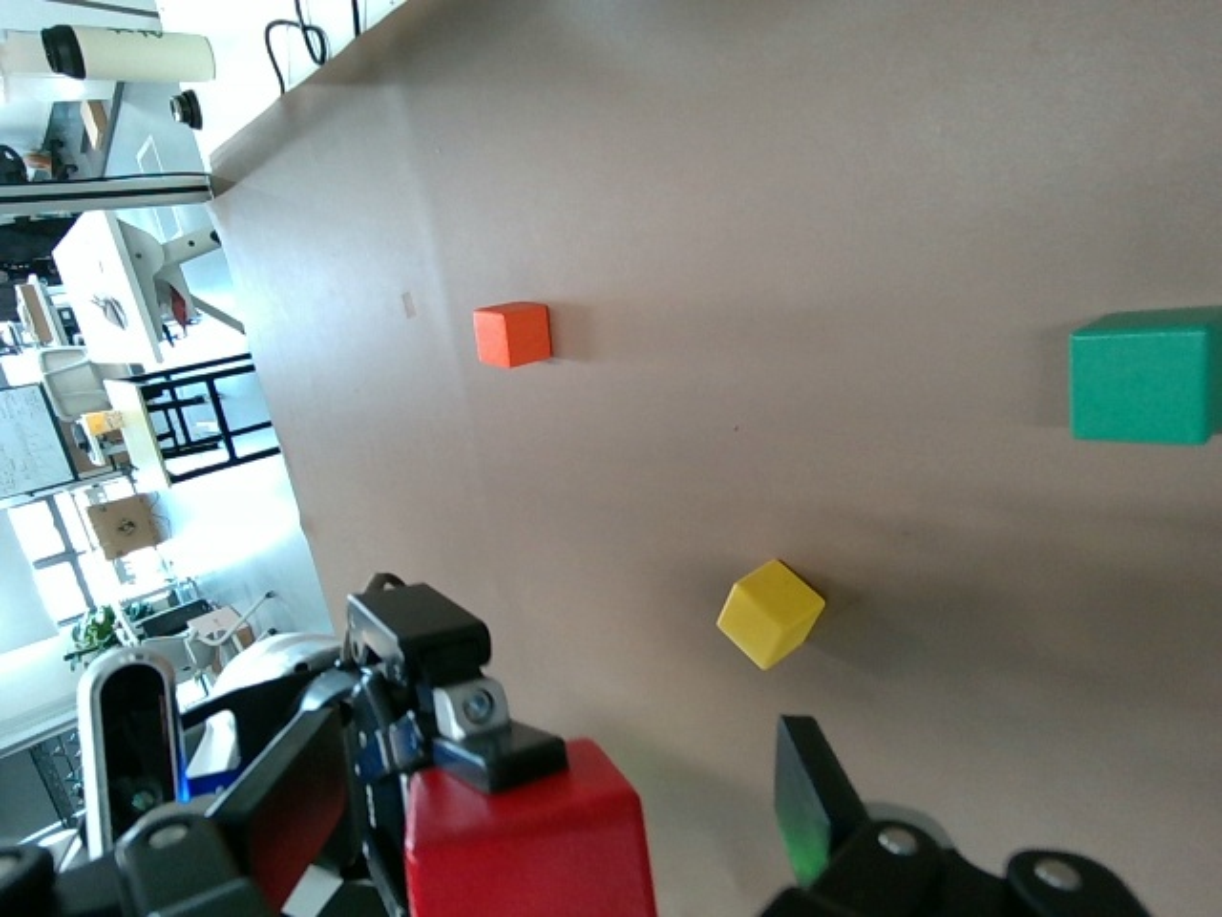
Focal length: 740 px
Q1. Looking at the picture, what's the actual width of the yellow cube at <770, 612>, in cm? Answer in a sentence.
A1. A gripper closing on the yellow cube at <770, 612> needs an opening of about 6.3 cm.

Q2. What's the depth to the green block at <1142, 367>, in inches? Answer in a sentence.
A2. In this image, the depth of the green block at <1142, 367> is roughly 11.9 in.

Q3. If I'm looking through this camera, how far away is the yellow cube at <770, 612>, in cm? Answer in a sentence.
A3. The yellow cube at <770, 612> is at a depth of 51.3 cm.

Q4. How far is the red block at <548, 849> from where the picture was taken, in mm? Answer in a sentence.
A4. In this image, the depth of the red block at <548, 849> is roughly 185 mm.

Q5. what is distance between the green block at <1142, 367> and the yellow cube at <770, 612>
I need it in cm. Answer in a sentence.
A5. Measured point to point, the green block at <1142, 367> and the yellow cube at <770, 612> are 27.8 cm apart.

